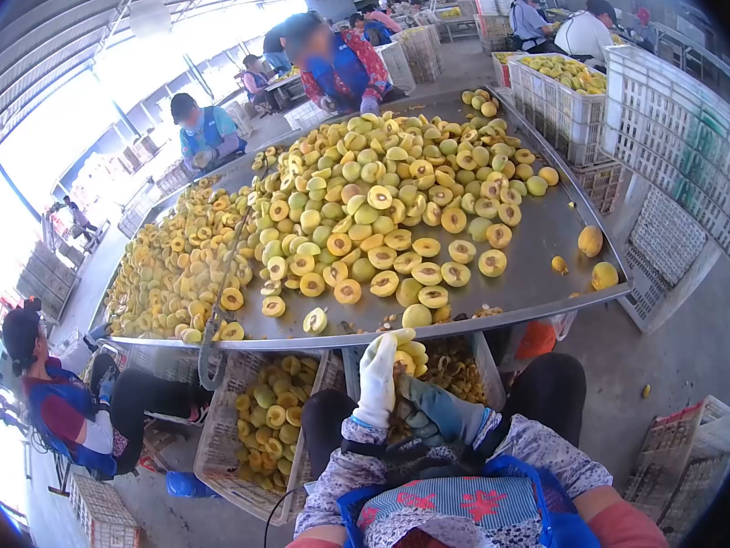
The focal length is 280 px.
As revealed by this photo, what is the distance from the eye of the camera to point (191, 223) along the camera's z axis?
976 mm

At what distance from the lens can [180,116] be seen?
3.795 ft

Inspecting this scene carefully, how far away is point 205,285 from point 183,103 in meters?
1.217

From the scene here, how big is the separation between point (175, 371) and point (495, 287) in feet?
4.197

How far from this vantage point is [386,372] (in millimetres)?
379

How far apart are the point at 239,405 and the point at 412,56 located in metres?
2.428

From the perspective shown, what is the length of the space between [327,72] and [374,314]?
1.199 meters

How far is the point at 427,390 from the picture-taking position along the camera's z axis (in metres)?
0.362

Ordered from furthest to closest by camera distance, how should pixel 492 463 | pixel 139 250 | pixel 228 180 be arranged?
pixel 228 180
pixel 139 250
pixel 492 463

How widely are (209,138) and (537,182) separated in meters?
1.620

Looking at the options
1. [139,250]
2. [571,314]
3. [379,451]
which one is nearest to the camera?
[379,451]

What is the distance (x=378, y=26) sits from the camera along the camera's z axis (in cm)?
173.5

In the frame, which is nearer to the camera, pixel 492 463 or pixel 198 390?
pixel 492 463

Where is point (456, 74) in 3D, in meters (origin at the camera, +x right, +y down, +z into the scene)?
(0.780, -1.651, 1.815)

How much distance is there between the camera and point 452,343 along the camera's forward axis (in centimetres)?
86.6

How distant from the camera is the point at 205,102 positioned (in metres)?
6.491

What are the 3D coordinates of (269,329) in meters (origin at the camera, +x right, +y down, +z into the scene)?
(-0.238, 0.140, 0.662)

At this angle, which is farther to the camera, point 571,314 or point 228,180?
point 228,180

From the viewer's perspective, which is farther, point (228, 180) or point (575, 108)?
point (228, 180)

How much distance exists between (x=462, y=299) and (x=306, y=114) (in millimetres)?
1899

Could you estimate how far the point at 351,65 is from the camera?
1025 mm

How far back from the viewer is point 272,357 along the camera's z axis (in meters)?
0.883

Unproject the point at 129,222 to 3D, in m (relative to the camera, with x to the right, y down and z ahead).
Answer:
(-1.848, -0.389, 1.598)
